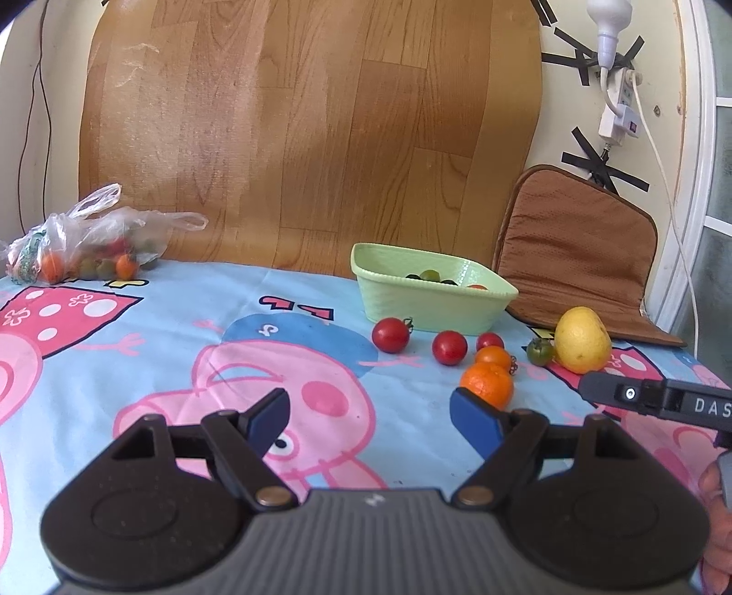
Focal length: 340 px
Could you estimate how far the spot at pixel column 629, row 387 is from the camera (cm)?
14.5
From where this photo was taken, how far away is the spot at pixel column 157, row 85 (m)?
0.358
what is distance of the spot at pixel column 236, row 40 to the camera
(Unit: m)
0.344
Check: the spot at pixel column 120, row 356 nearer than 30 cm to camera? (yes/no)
Yes
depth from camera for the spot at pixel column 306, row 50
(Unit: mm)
363
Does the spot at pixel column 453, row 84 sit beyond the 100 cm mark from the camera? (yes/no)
No
